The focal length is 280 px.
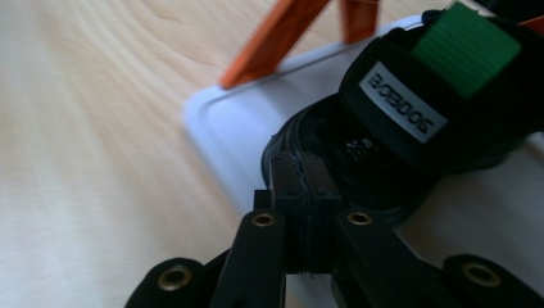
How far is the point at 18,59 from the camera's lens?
0.157 metres

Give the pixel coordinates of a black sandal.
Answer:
(411, 121)

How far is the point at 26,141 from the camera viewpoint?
13.3 centimetres

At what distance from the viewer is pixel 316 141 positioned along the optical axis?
0.351 ft

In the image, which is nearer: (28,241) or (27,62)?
(28,241)

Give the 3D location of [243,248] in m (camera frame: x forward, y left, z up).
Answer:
(0.058, 0.006, -0.020)

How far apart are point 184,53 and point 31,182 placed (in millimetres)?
114

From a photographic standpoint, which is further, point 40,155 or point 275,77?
point 275,77

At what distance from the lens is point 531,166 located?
0.183 metres

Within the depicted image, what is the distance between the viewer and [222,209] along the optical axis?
0.134m

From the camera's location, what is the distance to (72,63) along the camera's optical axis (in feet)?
0.537

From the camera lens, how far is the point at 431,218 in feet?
0.474

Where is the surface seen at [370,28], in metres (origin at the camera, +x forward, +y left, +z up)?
(0.211, -0.075, 0.095)

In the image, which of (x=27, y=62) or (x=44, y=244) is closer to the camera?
(x=44, y=244)

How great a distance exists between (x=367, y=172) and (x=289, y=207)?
0.039 m

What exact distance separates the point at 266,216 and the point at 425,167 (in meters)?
0.070

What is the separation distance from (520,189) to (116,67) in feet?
0.845

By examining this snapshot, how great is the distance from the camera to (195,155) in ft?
0.481
